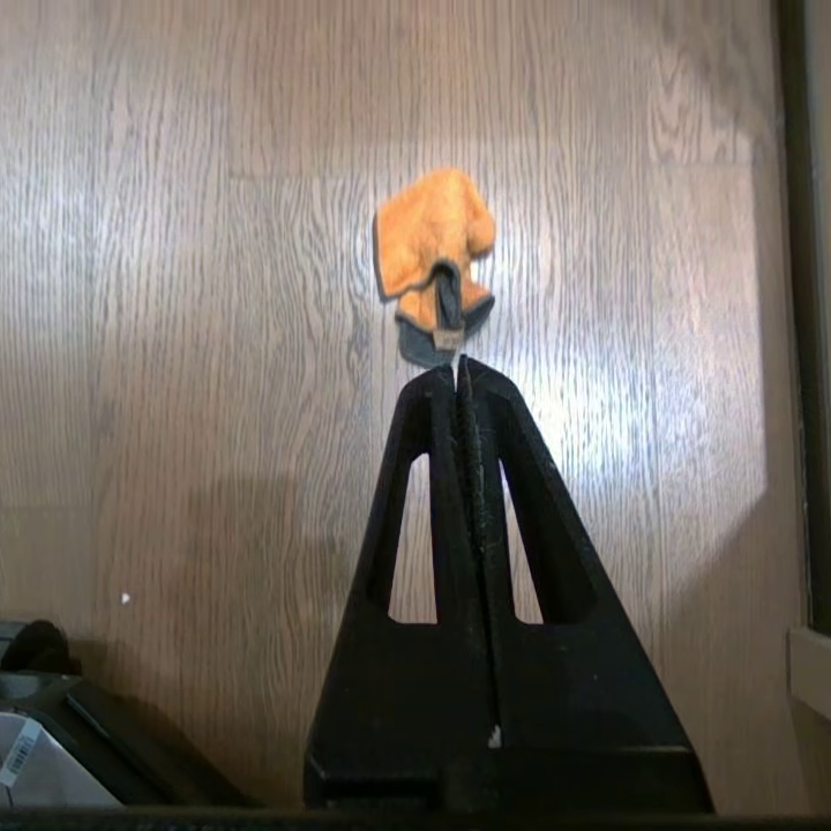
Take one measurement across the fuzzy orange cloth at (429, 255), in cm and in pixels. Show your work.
Physical size ≈ 11.6 cm
Endpoints: (378, 284), (493, 219)
Apparent size = sqrt((493 - 378)^2 + (284 - 219)^2) = 132 px
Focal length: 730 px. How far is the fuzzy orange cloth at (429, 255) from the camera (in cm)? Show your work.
Distance from the camera = focal length * physical size / apparent size = 730 * 11.6 / 132 = 64.2 cm
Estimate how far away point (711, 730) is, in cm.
63.2
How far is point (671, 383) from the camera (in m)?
0.654
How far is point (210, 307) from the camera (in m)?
0.664
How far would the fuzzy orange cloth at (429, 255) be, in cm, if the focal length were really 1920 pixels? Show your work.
Distance from the camera = focal length * physical size / apparent size = 1920 * 11.6 / 132 = 168.7 cm
